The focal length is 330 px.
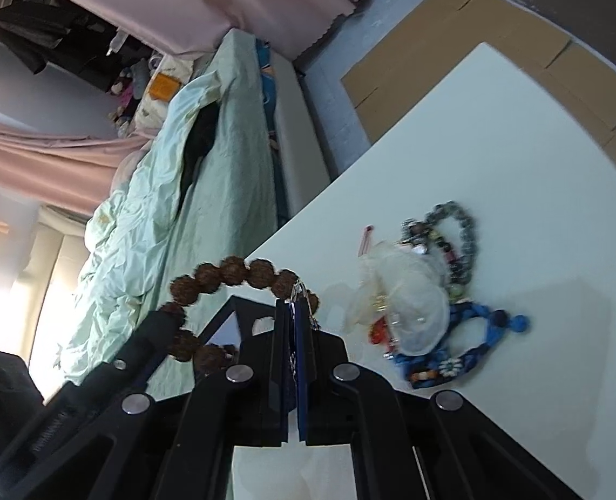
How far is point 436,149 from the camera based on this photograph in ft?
0.845

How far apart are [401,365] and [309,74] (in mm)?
1659

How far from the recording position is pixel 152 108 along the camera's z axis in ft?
5.512

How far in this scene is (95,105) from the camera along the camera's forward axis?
79.29 inches

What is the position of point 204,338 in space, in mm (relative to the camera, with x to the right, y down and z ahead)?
(-120, 106, 368)

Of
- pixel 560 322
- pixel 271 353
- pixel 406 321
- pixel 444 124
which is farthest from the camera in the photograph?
pixel 444 124

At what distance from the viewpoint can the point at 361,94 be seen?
1.141 meters

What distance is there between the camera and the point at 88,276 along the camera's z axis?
138.0 cm

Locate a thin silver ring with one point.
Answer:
[300, 296]

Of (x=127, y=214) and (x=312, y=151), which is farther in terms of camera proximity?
(x=127, y=214)

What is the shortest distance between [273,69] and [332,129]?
0.369m

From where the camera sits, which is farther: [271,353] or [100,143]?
[100,143]

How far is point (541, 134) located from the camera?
179 millimetres

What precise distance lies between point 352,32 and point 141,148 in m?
1.388

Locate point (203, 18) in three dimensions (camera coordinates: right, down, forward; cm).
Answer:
(-47.5, -107.3, 120.8)

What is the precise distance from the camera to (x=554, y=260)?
0.160 metres

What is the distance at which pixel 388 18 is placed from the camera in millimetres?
1130

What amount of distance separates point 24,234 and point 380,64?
2668 mm
